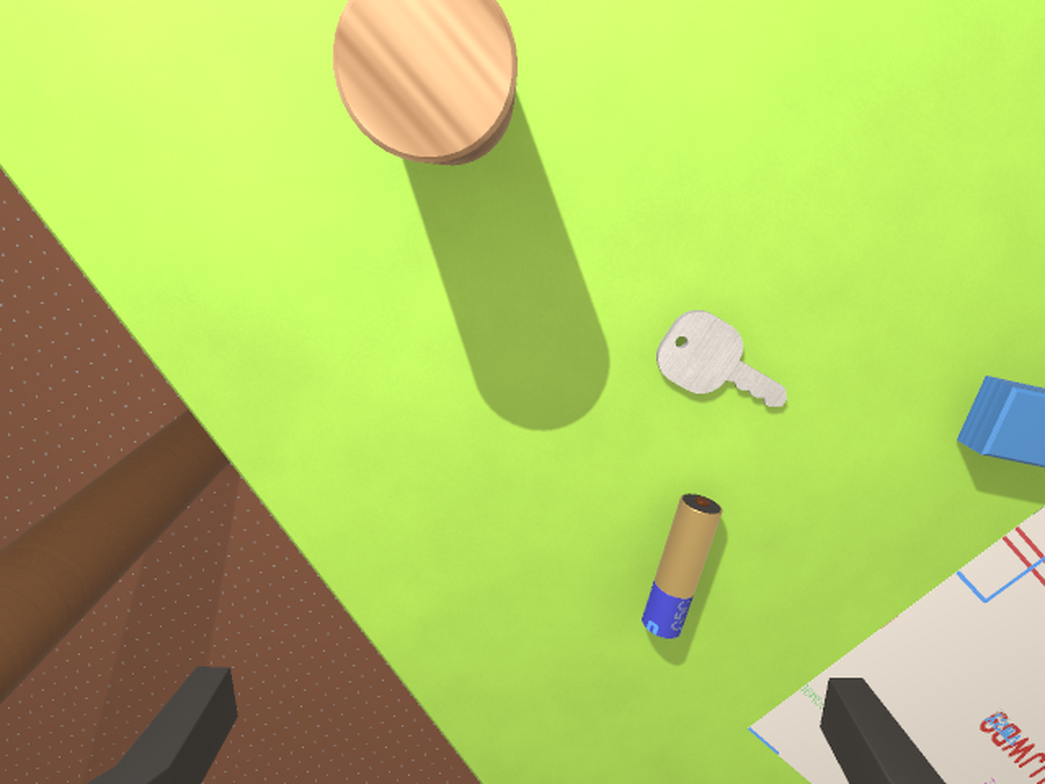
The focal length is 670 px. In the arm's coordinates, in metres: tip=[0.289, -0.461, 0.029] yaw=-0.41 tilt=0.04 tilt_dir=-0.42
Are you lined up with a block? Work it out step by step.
Block: at (1006, 422)
Going straight down, the gripper lands at: (516, 439)
Error right in the picture ≈ 0.154 m
Error up in the picture ≈ 0.011 m
Picture right, in the arm's axes = (cos(yaw), sin(yaw)) = (cos(-0.41), sin(-0.41)) = (0.917, -0.399)
Picture up, in the arm's axes = (-sin(yaw), cos(yaw)) = (0.399, 0.917)
Move = error right · picture right + error up · picture up = 0.154 · (0.917, -0.399) + 0.011 · (0.399, 0.917) = (0.146, -0.051) m
Goal = tip + move = (0.289, -0.461) + (0.146, -0.051) = (0.435, -0.512) m
Length of the move = √(0.146² + (-0.051)²) = 0.155 m
Lined up (within 0.02 m)? 0.155 ≥ 0.02, so no
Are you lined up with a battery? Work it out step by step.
Battery: at (681, 565)
Going straight down, the gripper lands at: (516, 439)
Error right in the picture ≈ 0.056 m
Error up in the picture ≈ -0.040 m
Picture right, in the arm's axes = (cos(yaw), sin(yaw)) = (cos(-0.41), sin(-0.41)) = (0.917, -0.399)
Picture up, in the arm's axes = (-sin(yaw), cos(yaw)) = (0.399, 0.917)
Move = error right · picture right + error up · picture up = 0.056 · (0.917, -0.399) + (-0.040) · (0.399, 0.917) = (0.035, -0.059) m
Goal = tip + move = (0.289, -0.461) + (0.035, -0.059) = (0.324, -0.520) m
Length of the move = √(0.035² + (-0.059)²) = 0.069 m
Lined up (within 0.02 m)? 0.069 ≥ 0.02, so no
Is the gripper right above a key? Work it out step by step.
Key: at (712, 358)
Going straight down, the gripper lands at: (516, 439)
Error right in the picture ≈ 0.062 m
Error up in the picture ≈ 0.029 m
Picture right, in the arm's axes = (cos(yaw), sin(yaw)) = (cos(-0.41), sin(-0.41)) = (0.917, -0.399)
Picture up, in the arm's axes = (-sin(yaw), cos(yaw)) = (0.399, 0.917)
Move = error right · picture right + error up · picture up = 0.062 · (0.917, -0.399) + 0.029 · (0.399, 0.917) = (0.068, 0.002) m
Goal = tip + move = (0.289, -0.461) + (0.068, 0.002) = (0.357, -0.459) m
Length of the move = √(0.068² + 0.002²) = 0.068 m
Lined up (within 0.02 m)? 0.068 ≥ 0.02, so no
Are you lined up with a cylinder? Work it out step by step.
Cylinder: at (426, 75)
Going straight down, the gripper lands at: (516, 439)
Error right in the picture ≈ -0.019 m
Error up in the picture ≈ 0.103 m
Picture right, in the arm's axes = (cos(yaw), sin(yaw)) = (cos(-0.41), sin(-0.41)) = (0.917, -0.399)
Picture up, in the arm's axes = (-sin(yaw), cos(yaw)) = (0.399, 0.917)
Move = error right · picture right + error up · picture up = -0.019 · (0.917, -0.399) + 0.103 · (0.399, 0.917) = (0.024, 0.102) m
Goal = tip + move = (0.289, -0.461) + (0.024, 0.102) = (0.313, -0.359) m
Length of the move = √(0.024² + 0.102²) = 0.105 m
Lined up (within 0.02 m)? 0.105 ≥ 0.02, so no
